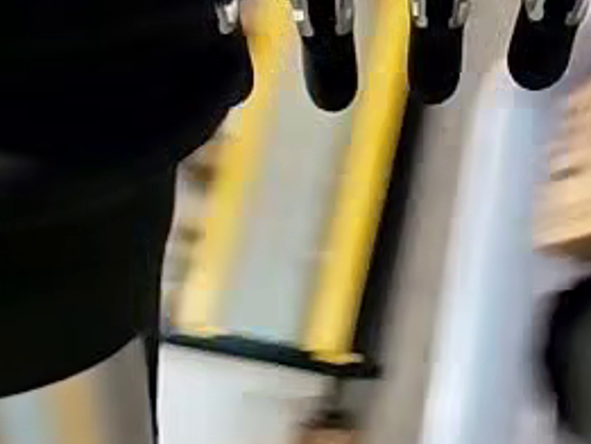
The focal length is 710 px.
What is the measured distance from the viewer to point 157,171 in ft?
0.227

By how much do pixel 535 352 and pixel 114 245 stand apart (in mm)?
432

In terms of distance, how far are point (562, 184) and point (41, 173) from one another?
44.1 cm

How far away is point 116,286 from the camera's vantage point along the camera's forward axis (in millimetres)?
75

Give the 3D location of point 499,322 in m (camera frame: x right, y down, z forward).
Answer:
(0.135, 0.067, 0.462)

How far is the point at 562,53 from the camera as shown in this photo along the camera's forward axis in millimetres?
156

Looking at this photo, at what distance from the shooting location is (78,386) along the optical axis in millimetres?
79

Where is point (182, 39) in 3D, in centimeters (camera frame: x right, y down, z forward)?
(-1.0, -1.6, 6.4)

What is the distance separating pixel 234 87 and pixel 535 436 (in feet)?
1.433

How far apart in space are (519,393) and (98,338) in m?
0.424

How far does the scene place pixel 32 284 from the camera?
0.231ft

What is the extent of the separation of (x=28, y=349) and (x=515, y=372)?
42.7cm

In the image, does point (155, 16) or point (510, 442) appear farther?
point (510, 442)

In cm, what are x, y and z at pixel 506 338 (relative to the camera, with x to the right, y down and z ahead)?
(13.9, 7.7, 46.0)

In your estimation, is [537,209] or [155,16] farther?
[537,209]

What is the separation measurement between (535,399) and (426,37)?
13.79 inches

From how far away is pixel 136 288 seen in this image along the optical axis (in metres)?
0.078

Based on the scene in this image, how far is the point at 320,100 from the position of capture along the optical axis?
19.3 centimetres

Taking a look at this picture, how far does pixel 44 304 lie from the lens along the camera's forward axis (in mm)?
72

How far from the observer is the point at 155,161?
0.068 metres
